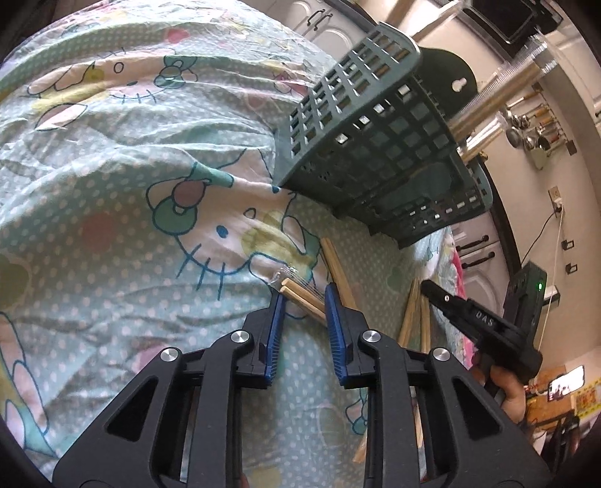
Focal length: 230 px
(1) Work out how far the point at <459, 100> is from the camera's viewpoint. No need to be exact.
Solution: 0.14 meters.
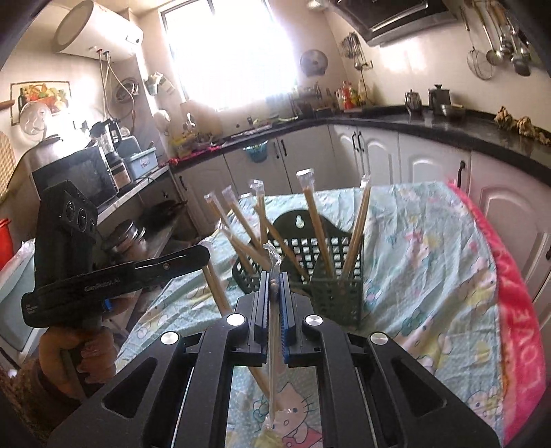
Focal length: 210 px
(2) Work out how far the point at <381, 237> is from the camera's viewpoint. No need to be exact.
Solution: 0.41 meters.
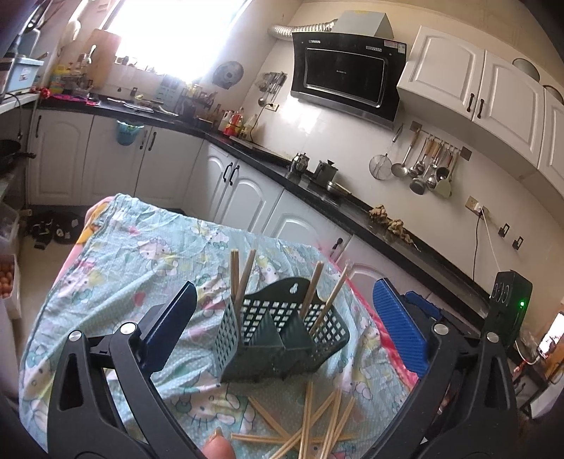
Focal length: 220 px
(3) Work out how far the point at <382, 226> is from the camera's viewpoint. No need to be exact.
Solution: 1.09 meters.
